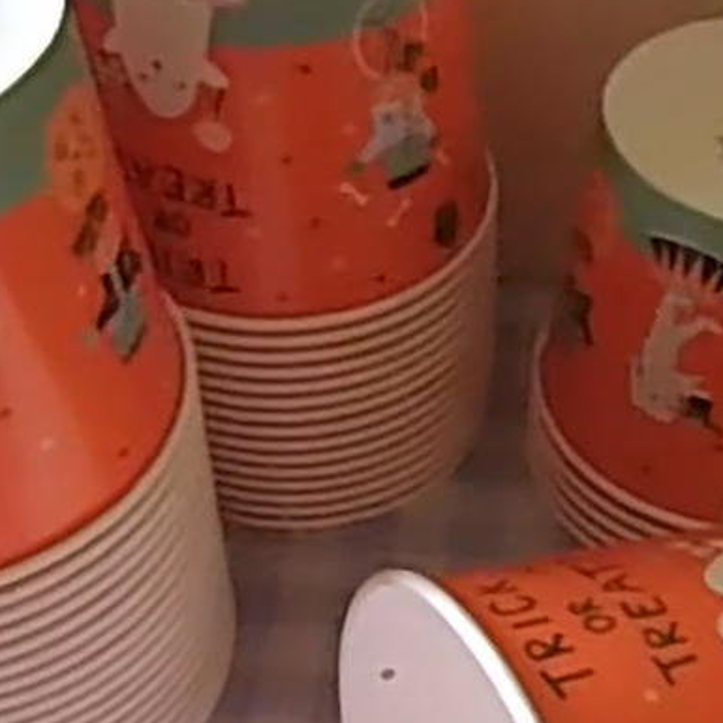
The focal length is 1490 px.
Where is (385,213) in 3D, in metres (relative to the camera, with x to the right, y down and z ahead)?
(0.009, -0.052, 0.530)

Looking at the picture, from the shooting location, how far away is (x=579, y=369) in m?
0.567

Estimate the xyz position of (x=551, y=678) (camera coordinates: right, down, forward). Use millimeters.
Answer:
(48, 81, 375)

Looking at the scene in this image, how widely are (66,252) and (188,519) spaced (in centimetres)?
13.8

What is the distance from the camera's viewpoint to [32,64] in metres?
0.383

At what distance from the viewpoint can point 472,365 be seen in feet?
2.052

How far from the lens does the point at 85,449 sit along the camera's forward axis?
0.438 meters

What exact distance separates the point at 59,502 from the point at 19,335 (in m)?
0.058

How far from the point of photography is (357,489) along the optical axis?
0.616 m

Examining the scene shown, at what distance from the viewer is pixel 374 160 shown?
51.5cm

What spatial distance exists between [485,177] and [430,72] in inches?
3.05

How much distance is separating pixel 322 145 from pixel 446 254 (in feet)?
0.256

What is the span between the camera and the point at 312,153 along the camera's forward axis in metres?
0.506

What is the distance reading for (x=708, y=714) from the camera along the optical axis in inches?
14.91

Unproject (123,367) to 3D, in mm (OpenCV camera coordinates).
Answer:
(-67, 2, 438)

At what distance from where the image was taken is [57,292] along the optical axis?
1.335 feet
